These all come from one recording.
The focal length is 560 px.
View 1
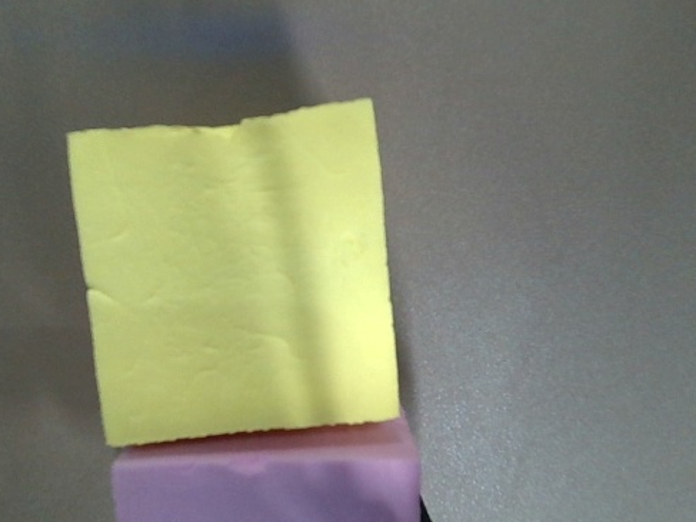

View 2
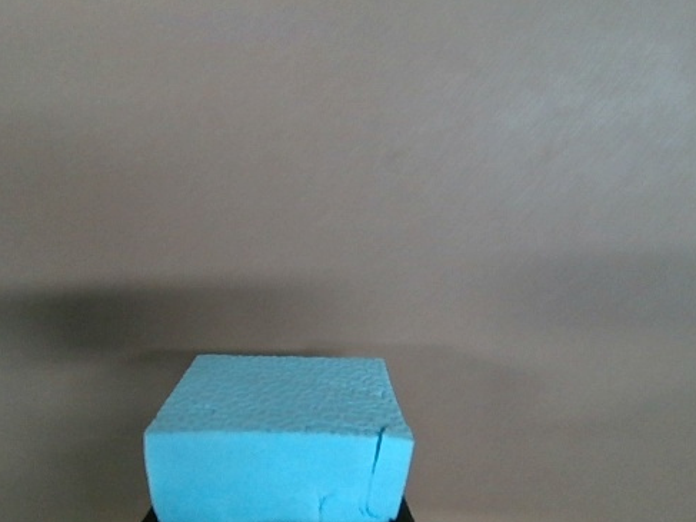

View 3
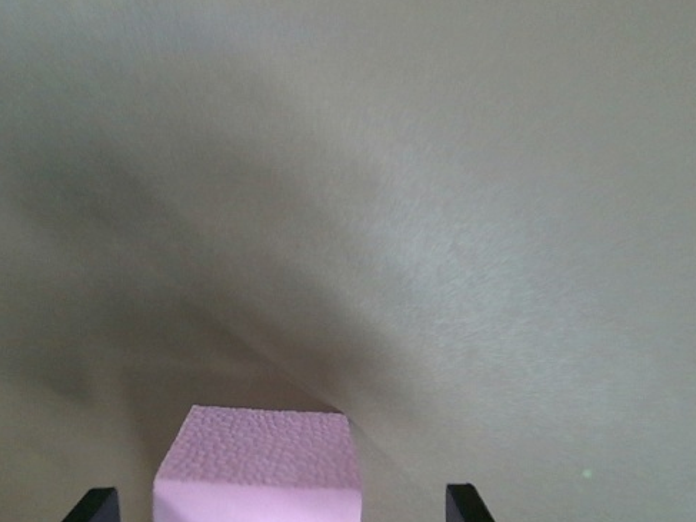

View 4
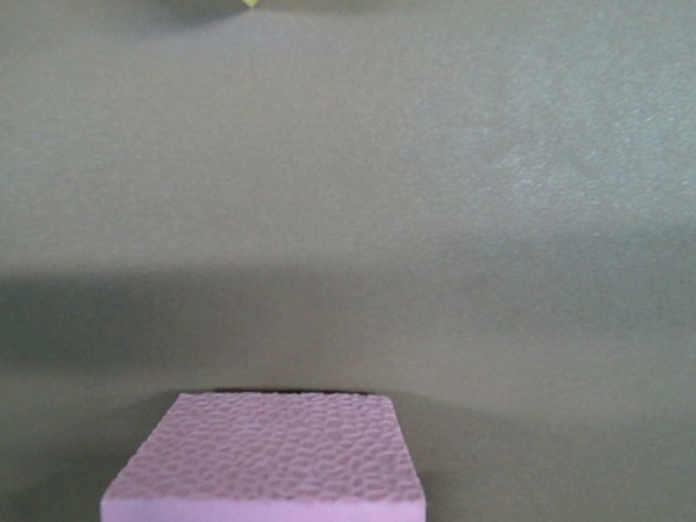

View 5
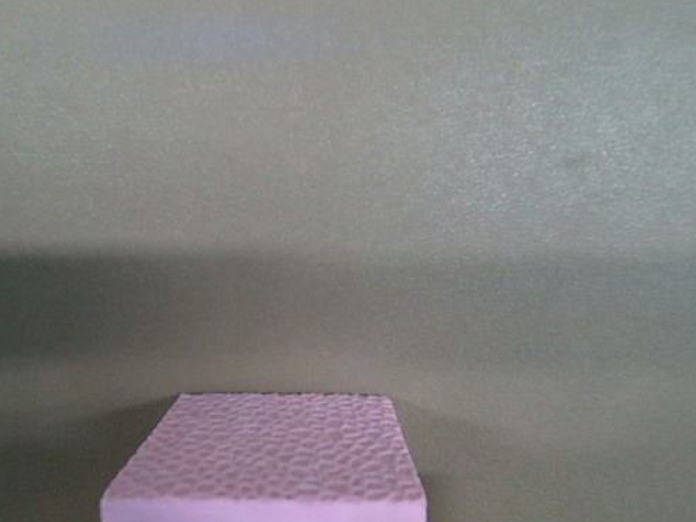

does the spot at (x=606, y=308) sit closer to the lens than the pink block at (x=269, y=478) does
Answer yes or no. No
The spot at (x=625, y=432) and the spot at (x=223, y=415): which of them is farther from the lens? spot at (x=625, y=432)
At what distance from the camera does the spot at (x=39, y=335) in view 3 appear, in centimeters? 20.2
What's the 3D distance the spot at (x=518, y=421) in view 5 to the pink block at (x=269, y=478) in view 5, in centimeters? 8.7
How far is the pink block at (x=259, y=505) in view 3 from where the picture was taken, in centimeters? 15.6
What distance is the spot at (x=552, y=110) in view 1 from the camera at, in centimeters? 17.0
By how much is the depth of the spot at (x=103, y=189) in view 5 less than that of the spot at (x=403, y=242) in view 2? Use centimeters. 7.8
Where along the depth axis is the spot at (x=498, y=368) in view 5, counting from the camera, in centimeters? 15.9
